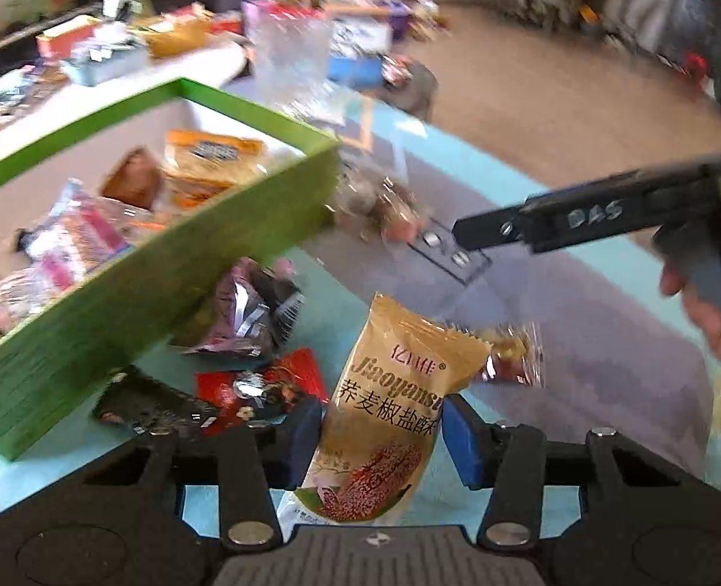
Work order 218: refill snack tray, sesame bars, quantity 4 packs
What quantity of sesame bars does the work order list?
4 packs

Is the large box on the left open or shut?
Open

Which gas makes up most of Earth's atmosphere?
Nitrogen

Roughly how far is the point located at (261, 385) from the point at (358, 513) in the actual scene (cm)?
10.4 cm.

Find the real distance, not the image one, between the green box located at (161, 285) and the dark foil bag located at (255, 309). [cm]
5.5 cm.

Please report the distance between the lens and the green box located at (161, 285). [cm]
21.9 cm.

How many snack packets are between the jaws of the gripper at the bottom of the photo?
One

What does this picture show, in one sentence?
A gripper's jaws are around a golden snack packet on a table, next to a green-edged box holding more wrapped snacks.

